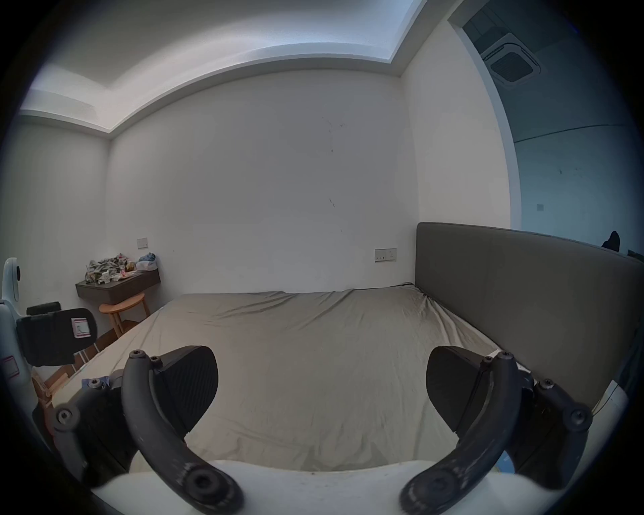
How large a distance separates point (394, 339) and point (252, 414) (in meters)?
0.661

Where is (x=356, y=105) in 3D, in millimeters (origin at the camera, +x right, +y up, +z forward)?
(270, 1180, 1157)

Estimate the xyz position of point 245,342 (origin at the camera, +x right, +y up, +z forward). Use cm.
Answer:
(-36.6, -40.6, 81.5)

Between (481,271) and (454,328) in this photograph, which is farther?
(454,328)

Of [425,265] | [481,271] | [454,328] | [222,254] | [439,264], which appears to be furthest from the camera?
[222,254]

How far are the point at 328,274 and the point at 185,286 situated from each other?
49.66 inches

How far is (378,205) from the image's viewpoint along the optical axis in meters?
1.326

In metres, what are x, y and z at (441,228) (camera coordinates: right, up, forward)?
(0.727, 0.178, 1.003)

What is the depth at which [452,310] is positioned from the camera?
90.8 cm

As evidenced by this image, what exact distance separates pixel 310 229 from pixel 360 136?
0.797m

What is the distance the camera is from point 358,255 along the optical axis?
140.0cm

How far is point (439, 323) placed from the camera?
2.793ft

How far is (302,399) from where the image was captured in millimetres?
502

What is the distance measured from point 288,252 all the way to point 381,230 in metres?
0.708

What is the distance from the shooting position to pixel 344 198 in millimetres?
1314

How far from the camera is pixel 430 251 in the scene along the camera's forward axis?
1.144 metres

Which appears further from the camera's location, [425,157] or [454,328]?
[425,157]

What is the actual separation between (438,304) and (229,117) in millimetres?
2057

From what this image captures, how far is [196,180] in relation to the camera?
1.237 metres

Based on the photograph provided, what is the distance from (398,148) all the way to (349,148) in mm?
389

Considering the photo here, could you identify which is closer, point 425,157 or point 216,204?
point 425,157

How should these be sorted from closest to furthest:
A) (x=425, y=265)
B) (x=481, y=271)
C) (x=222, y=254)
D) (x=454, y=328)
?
1. (x=481, y=271)
2. (x=454, y=328)
3. (x=425, y=265)
4. (x=222, y=254)

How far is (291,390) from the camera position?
21.36 inches
